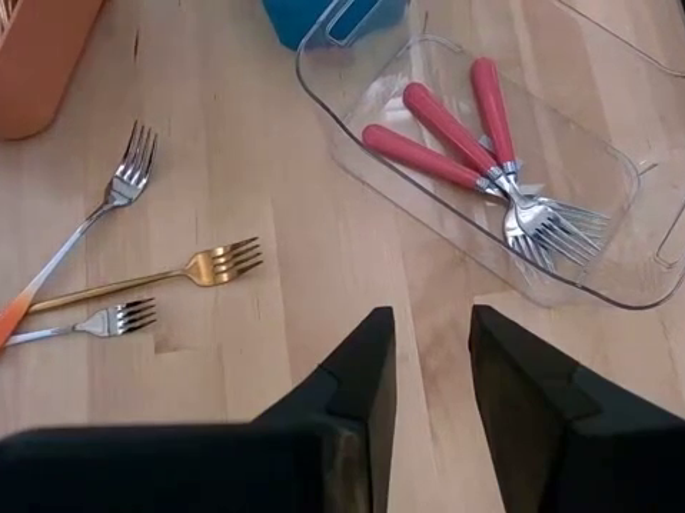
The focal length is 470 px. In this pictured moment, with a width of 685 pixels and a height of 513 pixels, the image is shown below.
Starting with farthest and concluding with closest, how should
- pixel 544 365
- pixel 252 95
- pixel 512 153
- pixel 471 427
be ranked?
pixel 252 95
pixel 512 153
pixel 471 427
pixel 544 365

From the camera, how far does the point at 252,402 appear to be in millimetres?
331

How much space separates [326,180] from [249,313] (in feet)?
0.39

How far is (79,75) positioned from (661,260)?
488 millimetres

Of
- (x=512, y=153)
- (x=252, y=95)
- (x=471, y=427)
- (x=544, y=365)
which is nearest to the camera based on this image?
(x=544, y=365)

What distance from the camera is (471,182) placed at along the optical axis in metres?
0.35

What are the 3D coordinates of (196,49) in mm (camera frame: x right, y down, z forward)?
(-120, -172, 395)

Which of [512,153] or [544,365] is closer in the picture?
[544,365]

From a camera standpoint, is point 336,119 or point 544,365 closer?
point 544,365

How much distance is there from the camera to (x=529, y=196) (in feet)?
1.15

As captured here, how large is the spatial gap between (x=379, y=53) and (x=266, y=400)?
0.29 metres

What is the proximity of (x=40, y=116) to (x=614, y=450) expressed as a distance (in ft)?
1.38

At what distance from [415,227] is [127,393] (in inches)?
9.39

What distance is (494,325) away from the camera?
9.1 centimetres

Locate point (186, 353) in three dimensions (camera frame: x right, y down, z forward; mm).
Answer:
(-110, 70, 341)

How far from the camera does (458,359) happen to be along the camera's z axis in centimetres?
33.3

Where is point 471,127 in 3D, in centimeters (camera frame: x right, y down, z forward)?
(10.5, -10.5, 37.2)

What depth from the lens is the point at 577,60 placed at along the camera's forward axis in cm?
38.4

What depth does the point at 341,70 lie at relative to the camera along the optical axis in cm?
38.8

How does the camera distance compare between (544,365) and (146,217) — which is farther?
(146,217)

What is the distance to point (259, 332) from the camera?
34.2cm

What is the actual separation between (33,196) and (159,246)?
10.6 cm

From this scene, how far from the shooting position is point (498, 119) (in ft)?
1.19
